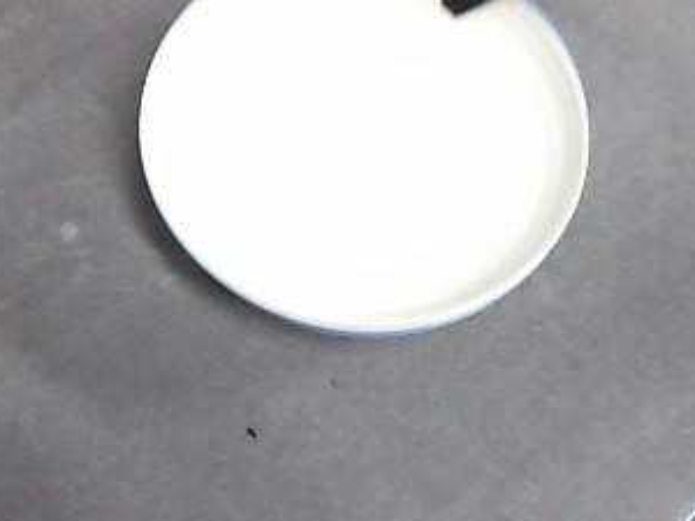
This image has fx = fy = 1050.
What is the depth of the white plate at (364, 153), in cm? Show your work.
Physical size ≈ 21.5 cm
Edges: (178, 19), (547, 250)
Size in the image = √((547 − 178)² + (250 − 19)²) = 435 px
Distance = focal length × physical size / size in the image = 1050 × 21.5 / 435 = 51.9 cm
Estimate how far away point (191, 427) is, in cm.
45.9
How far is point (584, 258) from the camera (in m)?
0.527
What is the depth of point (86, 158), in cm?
53.6
